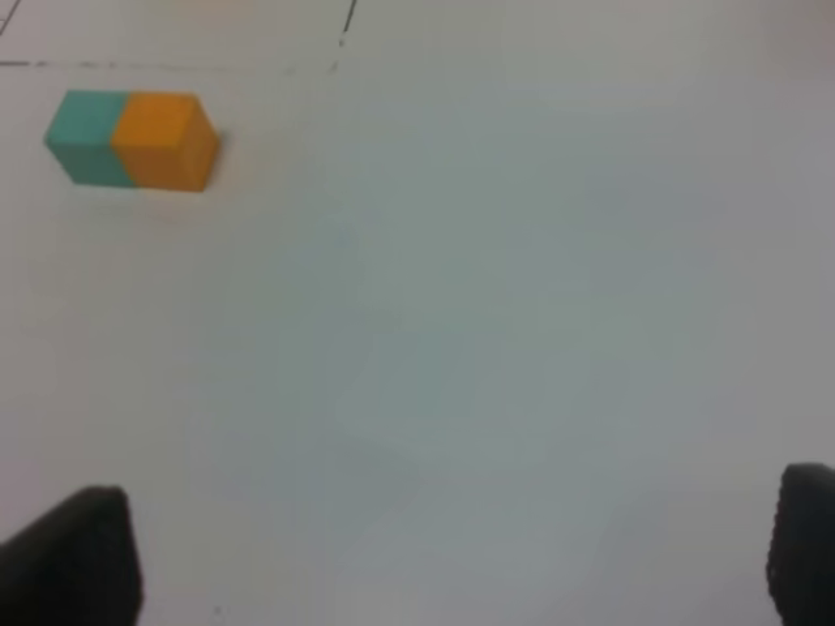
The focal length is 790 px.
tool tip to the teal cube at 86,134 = 37.8 cm.
